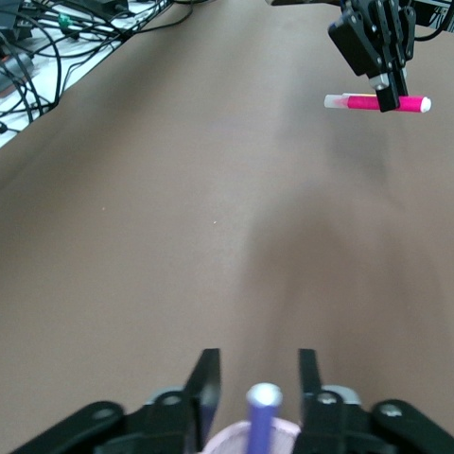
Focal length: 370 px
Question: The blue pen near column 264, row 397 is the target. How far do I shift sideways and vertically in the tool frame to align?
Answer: It's 1 millimeter to the right and 29 millimeters down in the gripper's frame.

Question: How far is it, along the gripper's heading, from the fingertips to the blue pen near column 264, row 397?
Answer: Still 28 millimeters.

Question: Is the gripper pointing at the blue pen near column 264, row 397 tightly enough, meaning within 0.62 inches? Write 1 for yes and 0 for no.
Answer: 0

